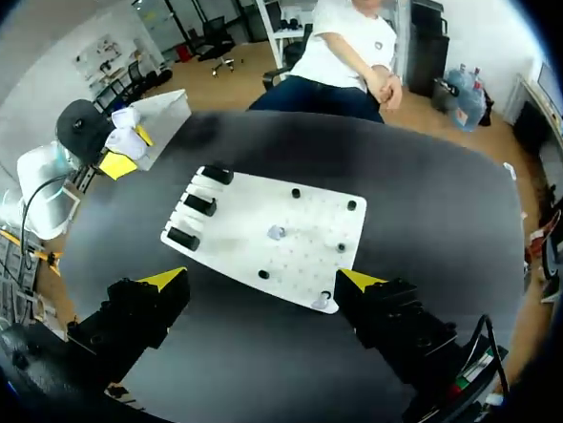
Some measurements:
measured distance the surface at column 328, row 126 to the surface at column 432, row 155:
20.7 cm
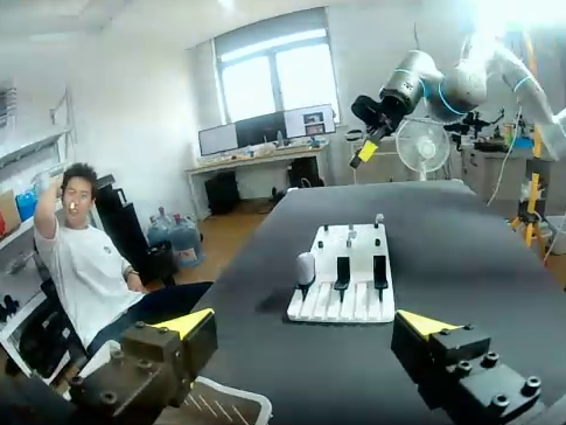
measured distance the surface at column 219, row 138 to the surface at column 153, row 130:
86.1 cm
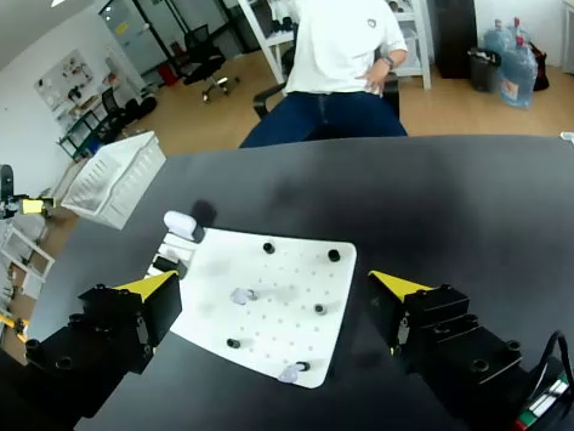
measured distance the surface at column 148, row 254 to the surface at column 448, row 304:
44.1 cm
